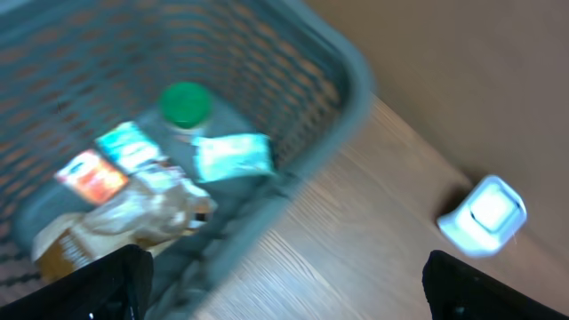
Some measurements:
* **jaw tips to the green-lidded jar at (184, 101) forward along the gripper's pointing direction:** 34.3 cm
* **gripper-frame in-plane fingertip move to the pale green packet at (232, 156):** Left 8.7 cm / down 12.7 cm
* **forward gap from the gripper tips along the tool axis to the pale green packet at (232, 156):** 35.4 cm
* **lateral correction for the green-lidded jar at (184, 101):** Left
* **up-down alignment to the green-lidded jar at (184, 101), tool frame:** Down 3.5 cm
